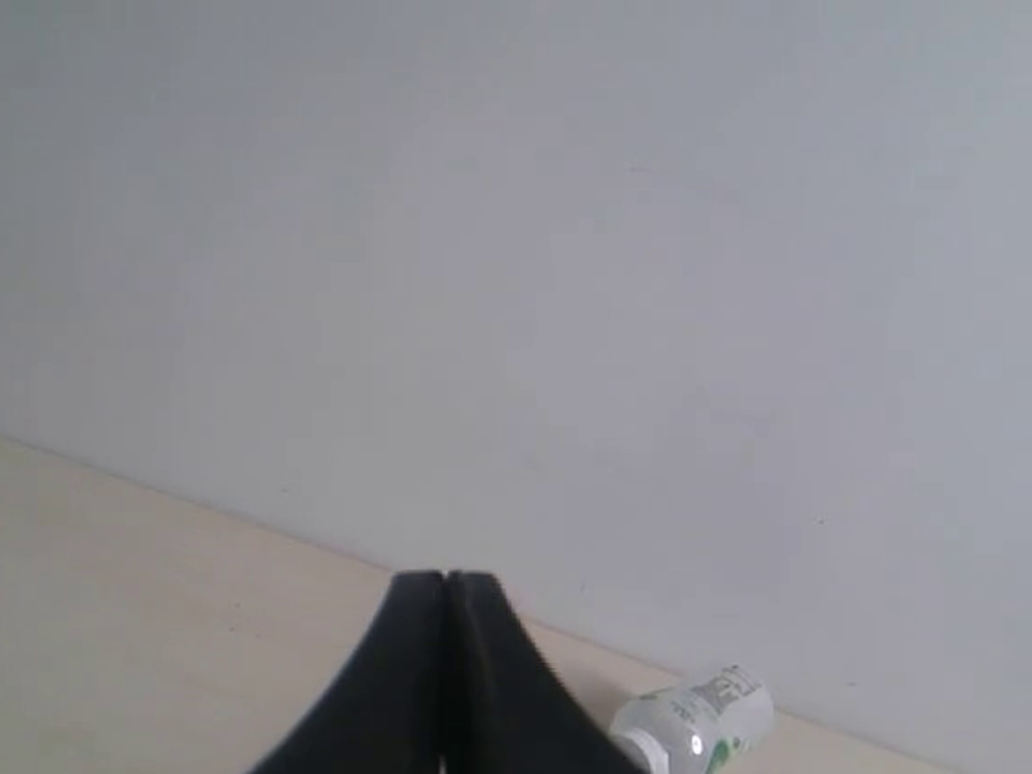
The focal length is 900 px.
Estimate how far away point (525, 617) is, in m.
0.74
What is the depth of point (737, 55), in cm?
60.4
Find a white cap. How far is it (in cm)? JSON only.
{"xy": [660, 762], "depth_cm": 52.0}
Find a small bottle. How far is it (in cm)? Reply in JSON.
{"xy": [680, 731], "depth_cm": 54.0}
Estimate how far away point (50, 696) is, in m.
0.45
